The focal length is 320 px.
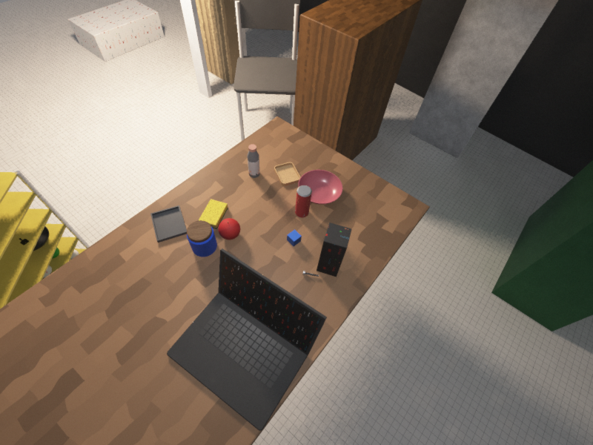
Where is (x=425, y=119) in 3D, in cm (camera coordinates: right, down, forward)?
(100.4, -79.7, 251.4)

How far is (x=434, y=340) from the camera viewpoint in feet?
5.691

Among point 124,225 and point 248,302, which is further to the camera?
point 124,225

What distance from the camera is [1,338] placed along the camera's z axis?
3.058 feet

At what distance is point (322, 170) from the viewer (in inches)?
52.10

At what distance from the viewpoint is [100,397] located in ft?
2.835

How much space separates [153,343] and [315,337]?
480mm

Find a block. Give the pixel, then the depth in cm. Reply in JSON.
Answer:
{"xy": [293, 237], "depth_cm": 113.9}

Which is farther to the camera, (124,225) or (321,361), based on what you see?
(321,361)

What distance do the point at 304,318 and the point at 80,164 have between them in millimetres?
2218

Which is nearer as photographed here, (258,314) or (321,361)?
(258,314)

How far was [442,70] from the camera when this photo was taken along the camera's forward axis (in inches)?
86.96

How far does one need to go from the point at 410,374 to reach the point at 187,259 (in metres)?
1.254

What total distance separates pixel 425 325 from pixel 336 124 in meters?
1.251

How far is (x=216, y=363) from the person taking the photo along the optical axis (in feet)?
3.008

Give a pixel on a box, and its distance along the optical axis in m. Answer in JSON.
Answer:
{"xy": [333, 249], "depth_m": 0.968}

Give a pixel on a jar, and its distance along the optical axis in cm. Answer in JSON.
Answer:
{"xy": [201, 238], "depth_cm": 103.3}

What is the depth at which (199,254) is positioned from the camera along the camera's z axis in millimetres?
1099

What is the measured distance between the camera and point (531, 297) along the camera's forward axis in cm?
173.7

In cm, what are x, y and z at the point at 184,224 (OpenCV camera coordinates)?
(-40.7, 0.7, 117.2)

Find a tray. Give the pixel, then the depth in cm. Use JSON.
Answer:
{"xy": [168, 223], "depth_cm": 118.1}
